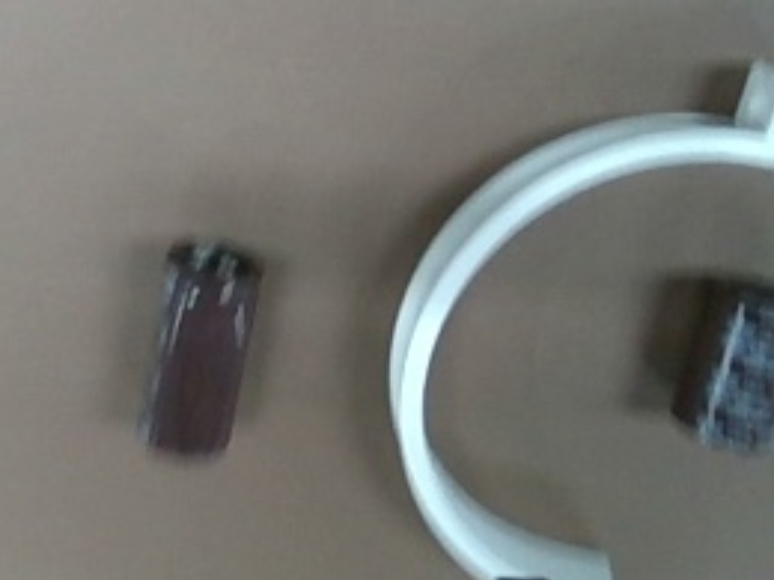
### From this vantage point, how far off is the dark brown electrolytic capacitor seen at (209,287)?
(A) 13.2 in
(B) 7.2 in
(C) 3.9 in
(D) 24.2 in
A

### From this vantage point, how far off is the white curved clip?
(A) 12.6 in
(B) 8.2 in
A

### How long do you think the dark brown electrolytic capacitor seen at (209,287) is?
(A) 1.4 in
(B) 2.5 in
B

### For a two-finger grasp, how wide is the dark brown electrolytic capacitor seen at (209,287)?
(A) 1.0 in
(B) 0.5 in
A

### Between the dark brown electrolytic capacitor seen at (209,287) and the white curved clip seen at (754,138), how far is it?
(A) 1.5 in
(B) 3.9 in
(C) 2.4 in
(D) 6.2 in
D

